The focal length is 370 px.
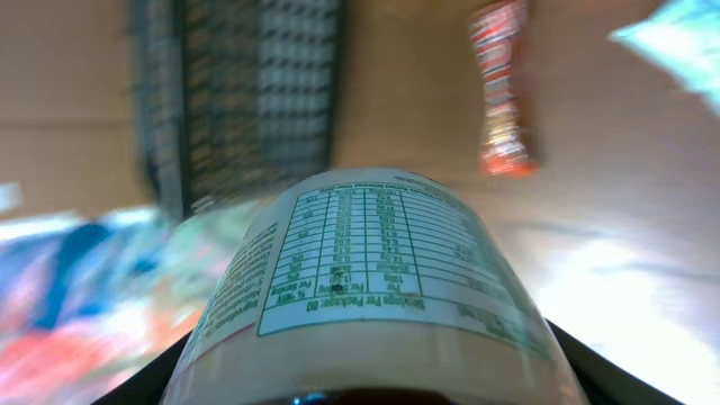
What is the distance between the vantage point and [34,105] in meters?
0.623

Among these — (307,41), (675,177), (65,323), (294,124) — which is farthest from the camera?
(65,323)

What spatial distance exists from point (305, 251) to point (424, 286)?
0.023 m

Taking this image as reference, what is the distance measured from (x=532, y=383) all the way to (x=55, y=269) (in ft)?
3.325

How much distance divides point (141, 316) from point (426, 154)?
88.2 cm

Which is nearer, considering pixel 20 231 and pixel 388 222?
pixel 388 222

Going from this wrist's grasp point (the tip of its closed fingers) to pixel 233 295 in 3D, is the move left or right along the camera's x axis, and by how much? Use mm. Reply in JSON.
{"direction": "left", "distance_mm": 23}

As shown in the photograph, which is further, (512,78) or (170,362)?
(512,78)

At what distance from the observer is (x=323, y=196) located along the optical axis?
8.4 centimetres

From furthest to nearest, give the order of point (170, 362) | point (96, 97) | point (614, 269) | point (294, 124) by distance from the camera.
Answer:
point (96, 97), point (294, 124), point (614, 269), point (170, 362)

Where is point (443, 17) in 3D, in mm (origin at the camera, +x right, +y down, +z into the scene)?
(104, -218, 432)

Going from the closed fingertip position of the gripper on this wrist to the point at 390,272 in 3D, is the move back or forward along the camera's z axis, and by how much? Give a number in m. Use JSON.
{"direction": "back", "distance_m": 0.032}

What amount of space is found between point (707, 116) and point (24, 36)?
88.4 centimetres

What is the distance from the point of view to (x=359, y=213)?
0.076 meters

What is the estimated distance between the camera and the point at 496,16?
0.361m

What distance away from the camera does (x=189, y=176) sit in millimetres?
475

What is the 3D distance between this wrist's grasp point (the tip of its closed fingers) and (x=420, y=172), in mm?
416

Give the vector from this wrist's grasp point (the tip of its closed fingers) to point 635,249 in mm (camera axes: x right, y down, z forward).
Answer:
(239, 7, 216)

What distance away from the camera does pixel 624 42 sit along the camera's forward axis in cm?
29.8

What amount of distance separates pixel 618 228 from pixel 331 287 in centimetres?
34.9

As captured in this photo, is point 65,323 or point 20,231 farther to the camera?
point 65,323

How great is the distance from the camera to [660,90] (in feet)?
0.931

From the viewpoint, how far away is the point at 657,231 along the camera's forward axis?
29.7 cm

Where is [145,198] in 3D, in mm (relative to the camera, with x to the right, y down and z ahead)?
(-462, -5, 794)

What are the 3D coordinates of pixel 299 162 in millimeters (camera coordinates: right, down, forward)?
(-93, -63, 596)

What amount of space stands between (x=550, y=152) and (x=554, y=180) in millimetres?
28

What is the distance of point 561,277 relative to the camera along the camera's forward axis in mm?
362
